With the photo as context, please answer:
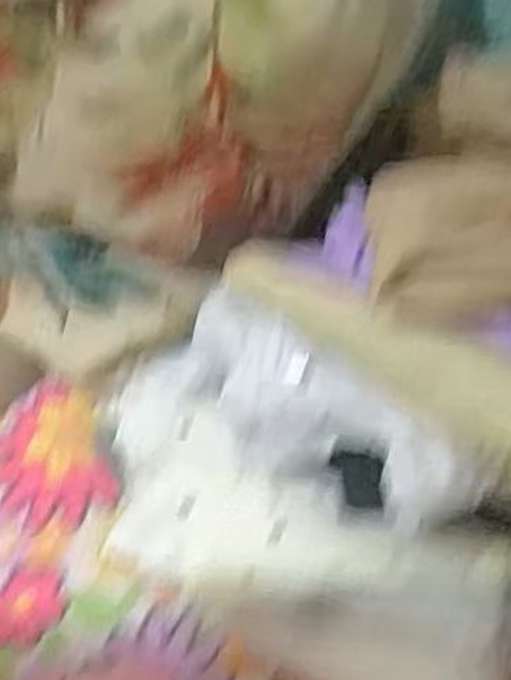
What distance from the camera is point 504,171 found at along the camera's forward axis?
20.77 inches

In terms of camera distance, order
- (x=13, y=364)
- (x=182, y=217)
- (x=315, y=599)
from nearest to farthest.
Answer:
(x=315, y=599)
(x=182, y=217)
(x=13, y=364)

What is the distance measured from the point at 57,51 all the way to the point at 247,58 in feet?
0.411

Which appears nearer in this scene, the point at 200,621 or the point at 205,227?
the point at 200,621

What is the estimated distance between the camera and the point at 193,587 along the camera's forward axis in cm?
55.9

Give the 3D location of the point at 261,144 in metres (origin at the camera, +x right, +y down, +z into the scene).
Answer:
(0.002, -0.113, 0.568)

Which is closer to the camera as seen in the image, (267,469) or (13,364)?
(267,469)

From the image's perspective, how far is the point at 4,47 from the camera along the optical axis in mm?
595

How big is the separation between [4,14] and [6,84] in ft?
0.132

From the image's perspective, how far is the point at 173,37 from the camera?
555 mm

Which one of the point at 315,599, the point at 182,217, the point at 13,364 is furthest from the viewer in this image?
the point at 13,364

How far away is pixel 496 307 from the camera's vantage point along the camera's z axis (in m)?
0.513

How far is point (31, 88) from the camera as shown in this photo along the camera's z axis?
23.15 inches

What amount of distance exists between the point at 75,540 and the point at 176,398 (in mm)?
125

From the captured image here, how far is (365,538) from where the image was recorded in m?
0.542

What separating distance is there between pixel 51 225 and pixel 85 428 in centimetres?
14.8

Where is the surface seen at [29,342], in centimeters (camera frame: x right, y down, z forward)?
(-17.6, 0.3, 68.6)

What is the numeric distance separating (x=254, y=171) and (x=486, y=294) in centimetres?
16.5

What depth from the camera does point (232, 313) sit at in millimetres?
600

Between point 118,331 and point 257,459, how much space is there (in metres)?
0.161

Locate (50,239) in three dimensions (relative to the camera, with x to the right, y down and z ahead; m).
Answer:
(-0.153, -0.072, 0.670)

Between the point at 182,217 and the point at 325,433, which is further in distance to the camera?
the point at 182,217

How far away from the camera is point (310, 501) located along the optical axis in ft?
1.807
